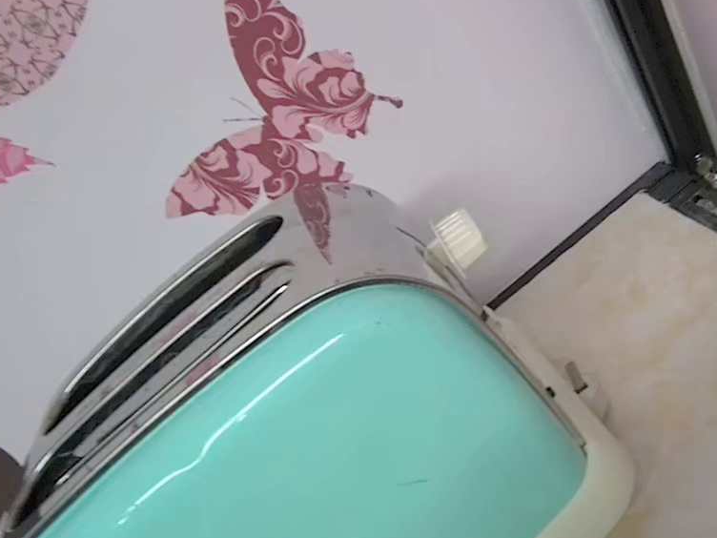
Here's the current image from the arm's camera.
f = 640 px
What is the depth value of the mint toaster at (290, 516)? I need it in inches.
10.5
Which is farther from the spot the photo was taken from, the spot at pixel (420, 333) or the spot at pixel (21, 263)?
spot at pixel (21, 263)
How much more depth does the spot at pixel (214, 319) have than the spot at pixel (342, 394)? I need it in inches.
1.8
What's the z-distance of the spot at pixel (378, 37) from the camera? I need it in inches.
19.7
